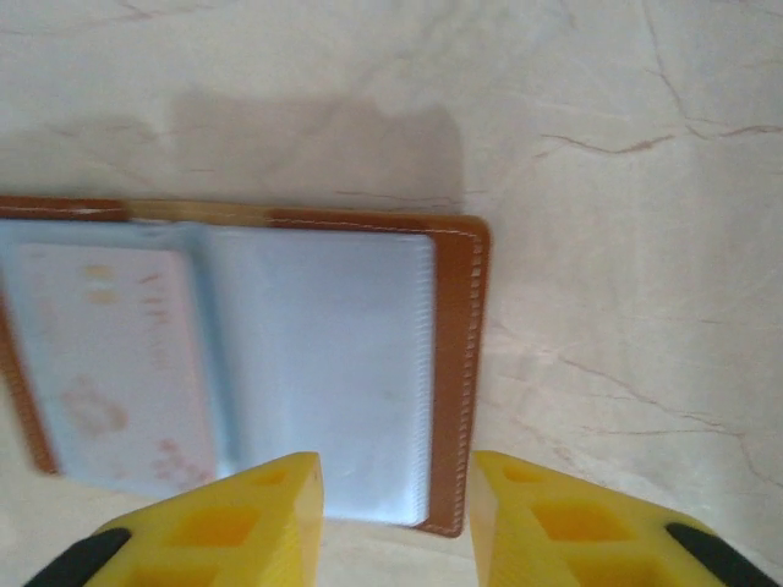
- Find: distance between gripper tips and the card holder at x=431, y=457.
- 0.053 m
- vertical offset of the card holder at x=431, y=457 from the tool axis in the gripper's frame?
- down 0.034 m
